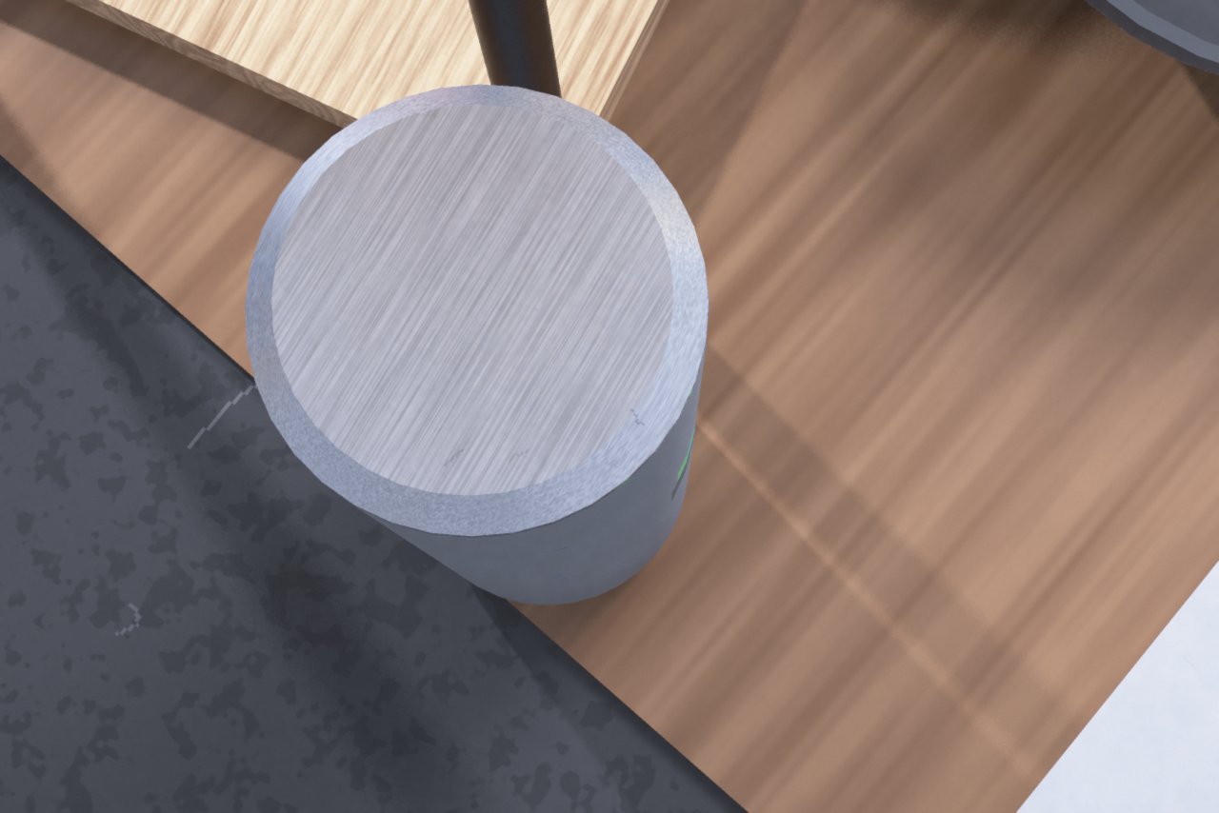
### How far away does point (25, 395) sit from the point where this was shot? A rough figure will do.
319 mm.

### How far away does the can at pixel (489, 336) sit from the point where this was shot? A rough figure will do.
179 mm.

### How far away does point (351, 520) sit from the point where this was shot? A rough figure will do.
313 mm.

